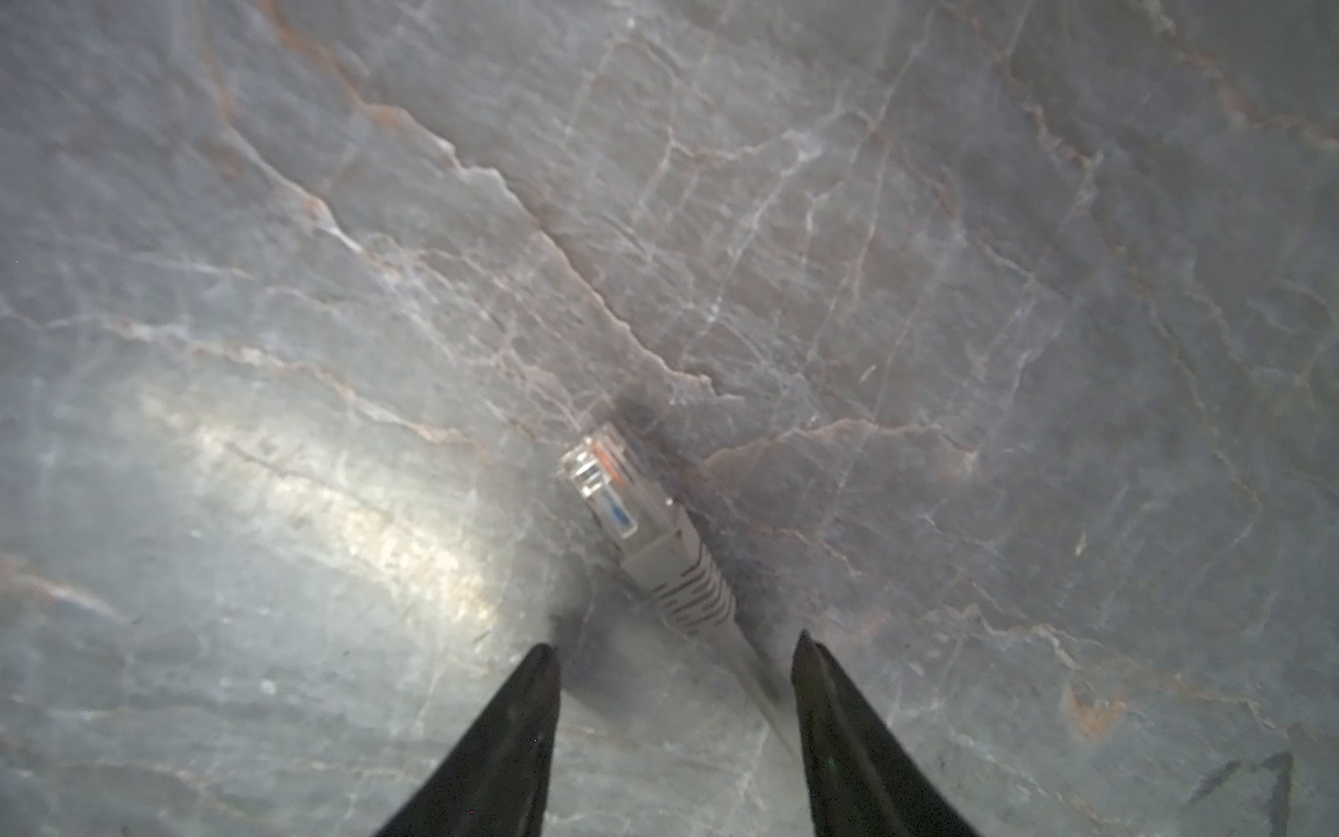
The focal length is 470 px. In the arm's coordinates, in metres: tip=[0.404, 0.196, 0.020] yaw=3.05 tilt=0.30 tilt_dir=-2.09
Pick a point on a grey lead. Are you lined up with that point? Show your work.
Grey lead: pixel (740, 660)
Spot straight below the gripper: (667, 645)
Error right in the image ≈ 0.015 m
Error up in the image ≈ -0.003 m
Image right, in the arm's axes = (cos(yaw), sin(yaw)) = (cos(3.05), sin(3.05)) = (-0.996, 0.091)
Image up, in the arm's axes = (-sin(yaw), cos(yaw)) = (-0.091, -0.996)
Move = error right × image right + error up × image up = 0.015 × (-0.996, 0.091) + (-0.003) × (-0.091, -0.996) = (-0.015, 0.004) m
Target = tip + move = (0.404, 0.196) + (-0.015, 0.004) = (0.389, 0.200) m
Length of the move = √((-0.015)² + 0.004²) = 0.016 m
Lined up (within 0.02 m)? 0.016 < 0.02, so yes
